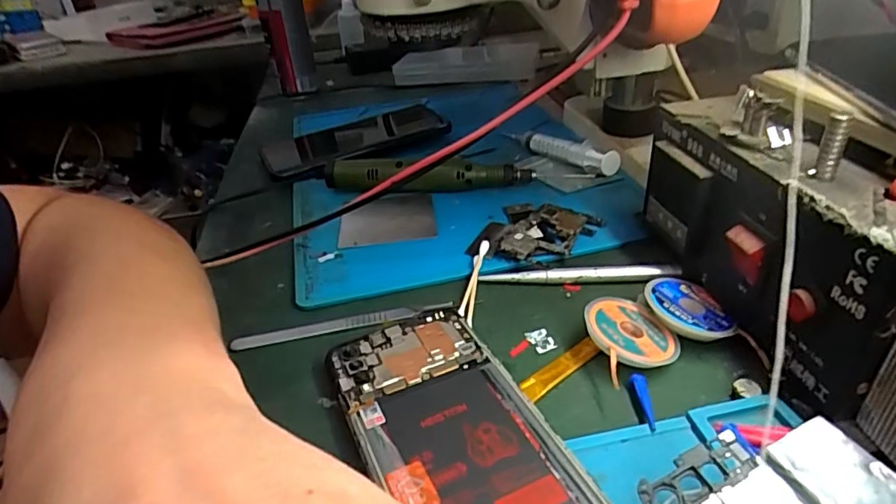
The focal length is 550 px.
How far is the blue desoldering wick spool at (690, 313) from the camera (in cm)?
27.8
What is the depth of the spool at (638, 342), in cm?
26.5
